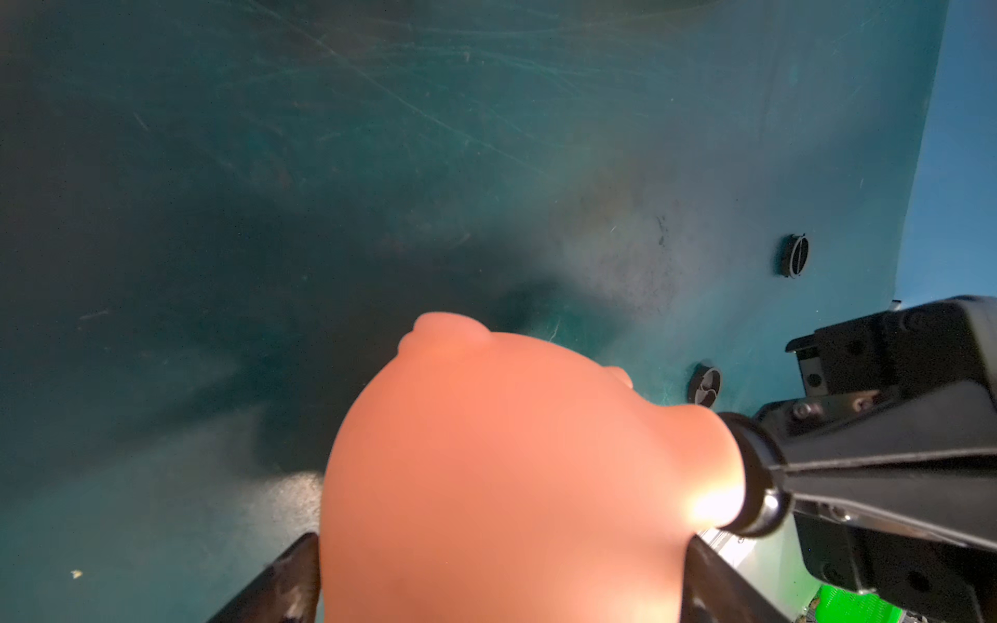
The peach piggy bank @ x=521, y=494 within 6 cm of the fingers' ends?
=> yes
